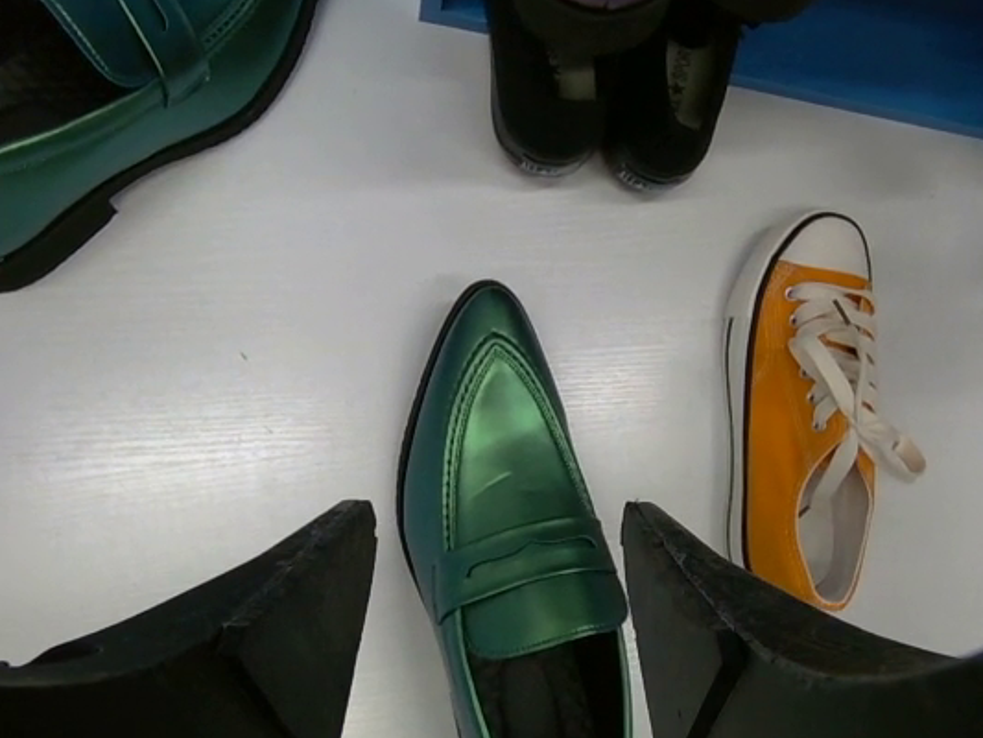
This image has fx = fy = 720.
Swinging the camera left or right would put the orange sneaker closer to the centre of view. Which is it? right
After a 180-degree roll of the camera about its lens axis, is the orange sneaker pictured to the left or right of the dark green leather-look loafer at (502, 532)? left
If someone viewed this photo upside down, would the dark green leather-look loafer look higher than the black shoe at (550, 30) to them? yes
